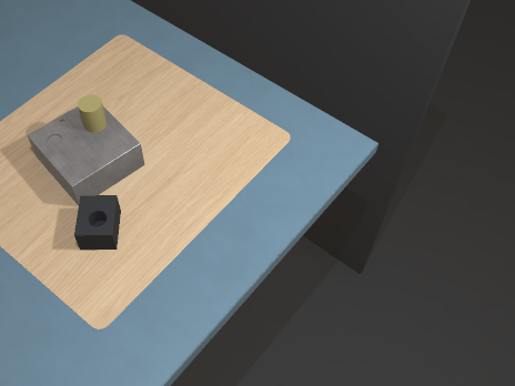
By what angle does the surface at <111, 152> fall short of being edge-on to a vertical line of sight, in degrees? 89°
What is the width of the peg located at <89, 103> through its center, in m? 0.038 meters
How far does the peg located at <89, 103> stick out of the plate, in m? 0.049 meters
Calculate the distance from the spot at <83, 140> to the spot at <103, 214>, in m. 0.137 meters
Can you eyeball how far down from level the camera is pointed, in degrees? 56°
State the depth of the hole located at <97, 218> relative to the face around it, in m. 0.028 meters
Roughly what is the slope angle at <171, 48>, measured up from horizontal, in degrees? 0°
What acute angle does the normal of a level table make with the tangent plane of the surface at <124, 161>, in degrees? 1°
